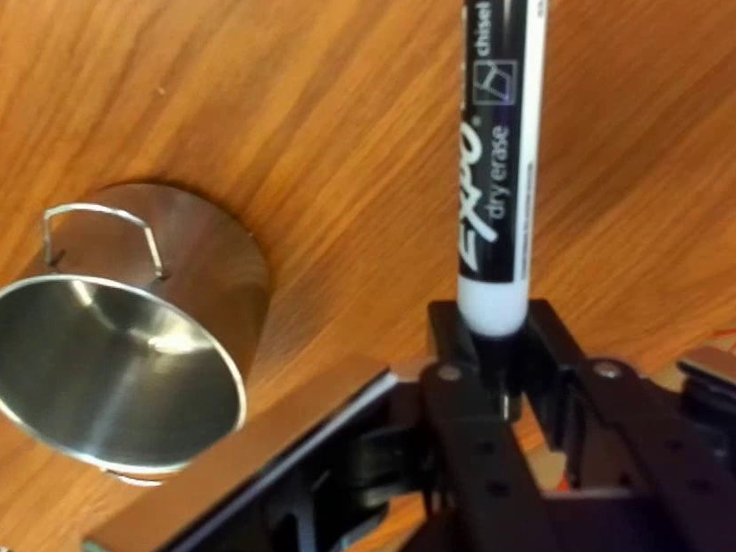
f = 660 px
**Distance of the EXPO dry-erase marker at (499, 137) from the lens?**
The EXPO dry-erase marker at (499, 137) sits about 0.137 meters away.

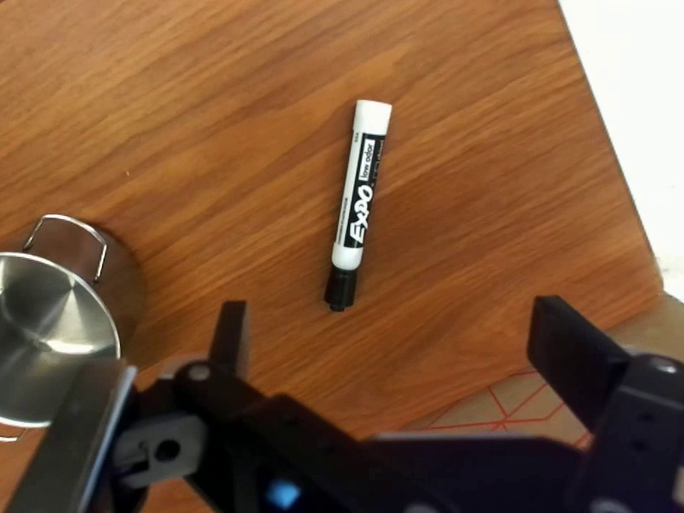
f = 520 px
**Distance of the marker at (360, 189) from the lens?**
The marker at (360, 189) sits about 0.288 meters away.

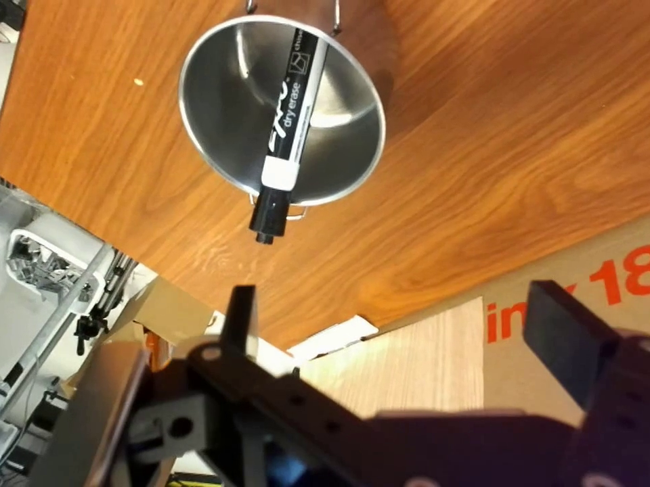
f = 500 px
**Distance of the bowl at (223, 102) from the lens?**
The bowl at (223, 102) sits about 0.263 meters away.

